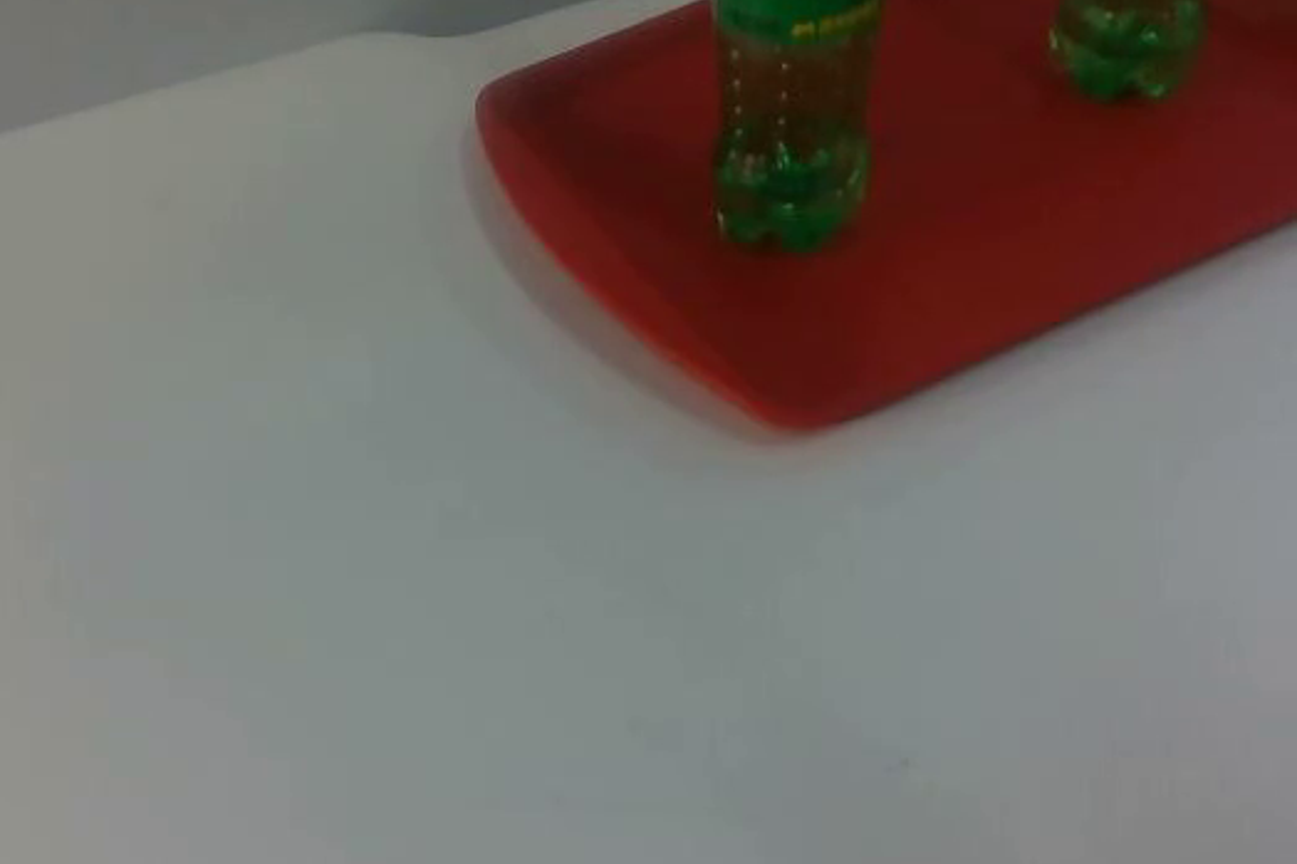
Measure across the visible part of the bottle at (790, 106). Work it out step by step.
Physical size ≈ 5.3 cm
Edges: (724, 106), (865, 108)
Size in pixels = √((865 - 724)² + (108 - 106)²) = 141 px
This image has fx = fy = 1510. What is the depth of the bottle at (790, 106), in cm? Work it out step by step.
Depth = focal length · physical size / size in pixels = 1510 · 5.3 / 141 = 56.8 cm
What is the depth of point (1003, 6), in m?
0.708
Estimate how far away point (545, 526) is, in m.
0.532
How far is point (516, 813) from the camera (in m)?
0.460
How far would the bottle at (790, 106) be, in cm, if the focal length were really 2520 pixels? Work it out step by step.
Depth = focal length · physical size / size in pixels = 2520 · 5.3 / 141 = 94.7 cm
